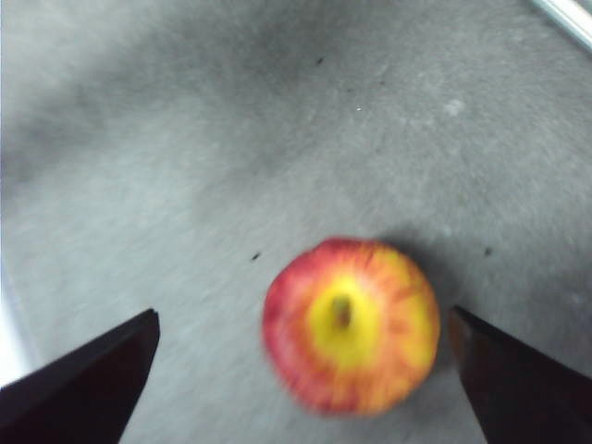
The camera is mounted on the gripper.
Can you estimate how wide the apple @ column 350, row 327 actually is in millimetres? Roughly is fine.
Maybe 69mm.
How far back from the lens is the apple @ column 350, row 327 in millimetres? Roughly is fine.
Looks like 157mm.
